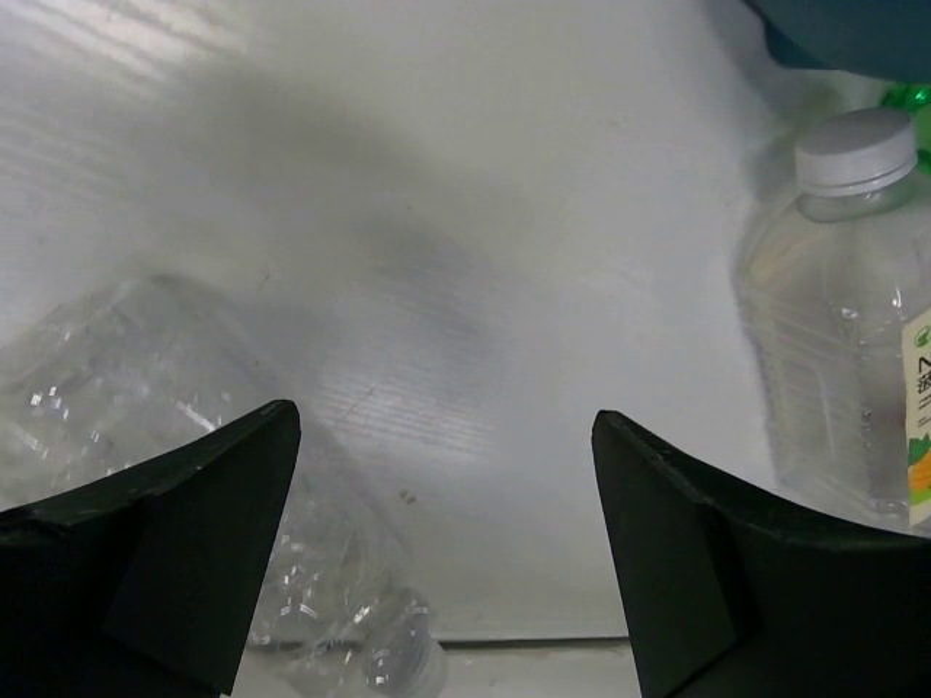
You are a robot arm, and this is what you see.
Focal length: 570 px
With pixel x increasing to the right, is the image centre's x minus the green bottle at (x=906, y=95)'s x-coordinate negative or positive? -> negative
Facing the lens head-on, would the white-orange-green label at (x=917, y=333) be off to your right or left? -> left
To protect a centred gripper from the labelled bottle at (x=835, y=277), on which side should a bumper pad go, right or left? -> right
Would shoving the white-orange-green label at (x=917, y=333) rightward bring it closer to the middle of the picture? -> no
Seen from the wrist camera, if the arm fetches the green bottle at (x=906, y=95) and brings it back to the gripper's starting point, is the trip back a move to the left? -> yes
